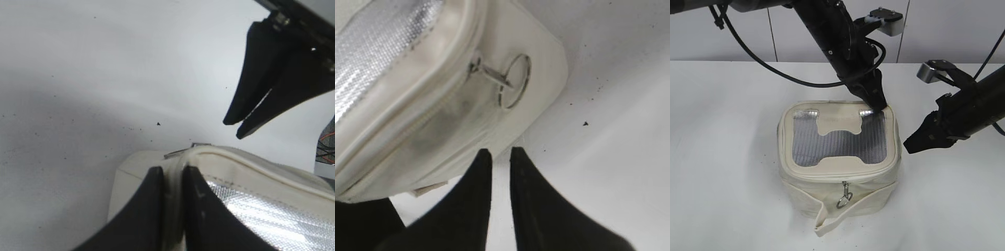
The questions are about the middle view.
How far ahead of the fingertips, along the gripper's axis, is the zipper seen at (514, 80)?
Approximately 2.1 cm.

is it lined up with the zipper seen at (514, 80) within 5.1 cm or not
yes

